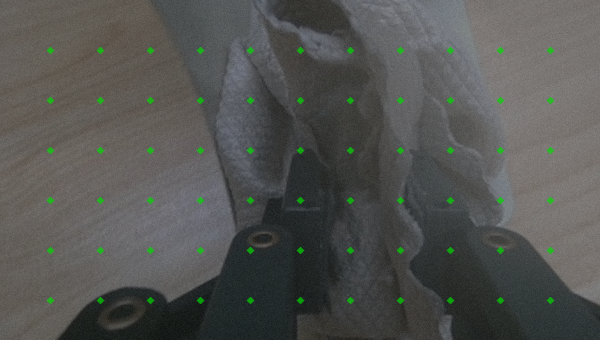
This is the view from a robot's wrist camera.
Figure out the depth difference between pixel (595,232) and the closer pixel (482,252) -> 0.047 m
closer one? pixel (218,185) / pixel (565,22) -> pixel (218,185)
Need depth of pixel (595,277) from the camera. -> 0.107 m
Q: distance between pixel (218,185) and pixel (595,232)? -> 0.115 m
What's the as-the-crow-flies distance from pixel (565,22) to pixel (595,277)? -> 0.097 m
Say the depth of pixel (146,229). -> 0.122 m
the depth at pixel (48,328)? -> 0.113 m
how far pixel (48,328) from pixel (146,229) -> 0.036 m
